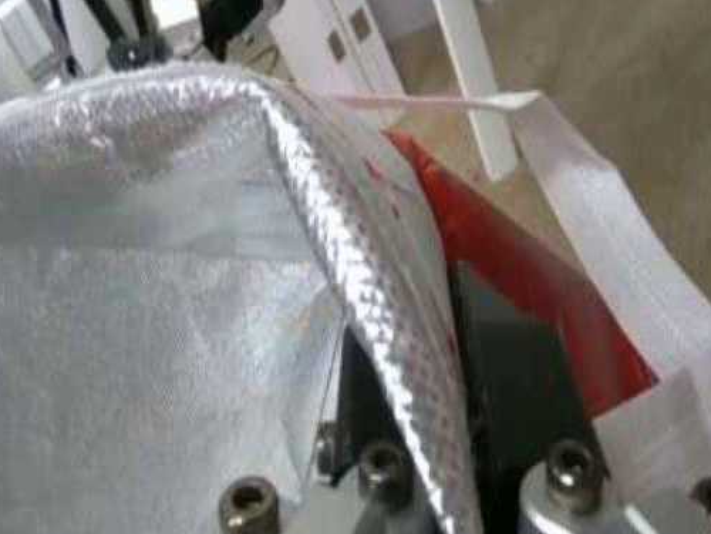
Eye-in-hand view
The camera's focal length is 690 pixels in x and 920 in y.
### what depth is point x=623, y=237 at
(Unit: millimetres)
Point x=623, y=237 sits about 178 millimeters away.

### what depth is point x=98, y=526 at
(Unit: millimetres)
The depth is 185 millimeters.

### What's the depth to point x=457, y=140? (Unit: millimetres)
I'd estimate 1240 millimeters.

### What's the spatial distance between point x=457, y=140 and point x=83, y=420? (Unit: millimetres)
My estimate is 1105 millimeters.

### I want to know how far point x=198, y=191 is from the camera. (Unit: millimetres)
Maybe 152 millimeters.

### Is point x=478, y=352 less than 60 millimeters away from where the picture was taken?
nope

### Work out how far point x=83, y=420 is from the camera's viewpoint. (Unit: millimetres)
The camera is 184 millimeters from point x=83, y=420.

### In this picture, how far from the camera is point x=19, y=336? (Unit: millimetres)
I'd estimate 180 millimeters.

